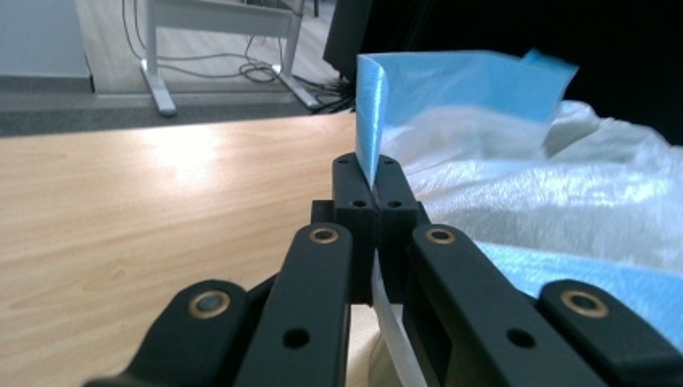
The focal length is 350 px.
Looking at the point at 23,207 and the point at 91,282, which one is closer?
the point at 91,282

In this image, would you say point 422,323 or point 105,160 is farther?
point 105,160

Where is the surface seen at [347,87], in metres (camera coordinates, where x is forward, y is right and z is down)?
(2.255, 0.037, -0.680)

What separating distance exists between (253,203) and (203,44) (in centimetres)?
221.5

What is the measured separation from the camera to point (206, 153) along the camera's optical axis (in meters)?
0.412

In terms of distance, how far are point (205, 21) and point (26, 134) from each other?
88.5 centimetres

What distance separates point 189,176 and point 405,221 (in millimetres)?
339

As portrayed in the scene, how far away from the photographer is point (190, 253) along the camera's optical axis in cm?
30.1

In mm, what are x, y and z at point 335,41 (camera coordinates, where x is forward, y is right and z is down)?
(2056, -32, -897)

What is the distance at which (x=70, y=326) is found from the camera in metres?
0.232

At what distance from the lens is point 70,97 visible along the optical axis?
4.668 ft

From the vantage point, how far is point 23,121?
1.256 metres

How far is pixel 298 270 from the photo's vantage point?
0.065 metres

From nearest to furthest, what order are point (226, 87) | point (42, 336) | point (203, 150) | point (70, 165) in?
point (42, 336)
point (70, 165)
point (203, 150)
point (226, 87)

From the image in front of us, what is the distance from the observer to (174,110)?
1.520 metres

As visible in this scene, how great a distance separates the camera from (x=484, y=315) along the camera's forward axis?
0.054m

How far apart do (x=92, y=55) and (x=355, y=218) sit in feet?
7.054

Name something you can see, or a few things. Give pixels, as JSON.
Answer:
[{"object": "blue band", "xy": [451, 89]}]
